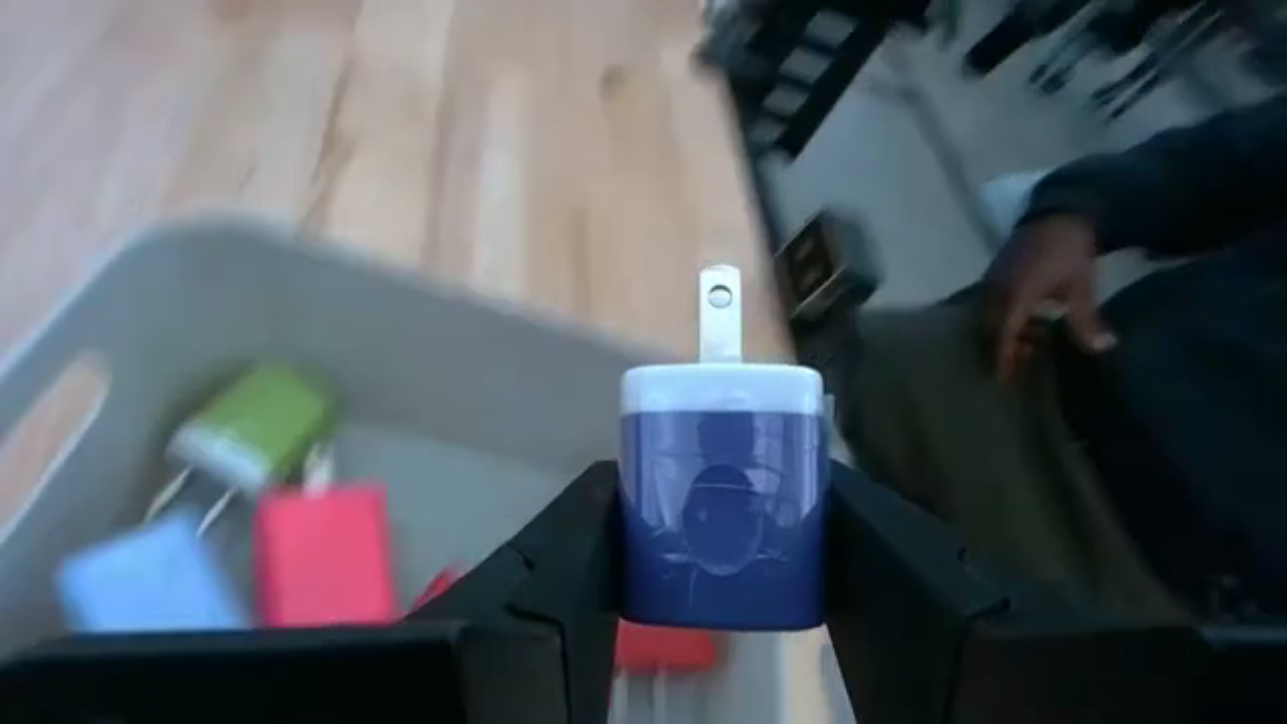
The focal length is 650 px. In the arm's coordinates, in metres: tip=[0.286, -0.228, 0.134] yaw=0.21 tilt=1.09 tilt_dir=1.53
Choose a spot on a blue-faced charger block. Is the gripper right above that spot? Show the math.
Blue-faced charger block: pixel (718, 493)
Where the gripper would land: (708, 483)
Gap right in the image ≈ -0.010 m
Gap up in the image ≈ -0.013 m
Image right, in the arm's axes = (cos(yaw), sin(yaw)) = (cos(0.21), sin(0.21)) = (0.978, 0.208)
Image up, in the arm's axes = (-sin(yaw), cos(yaw)) = (-0.208, 0.978)
Move = gap right * image right + gap up * image up = -0.010 * (0.978, 0.208) + (-0.013) * (-0.208, 0.978) = (-0.007, -0.015) m
Target = tip + move = (0.286, -0.228) + (-0.007, -0.015) = (0.279, -0.243) m
Length of the move = sqrt((-0.007)^2 + (-0.015)^2) = 0.017 m
Lined up (within 0.02 m)? 0.017 < 0.02, so yes
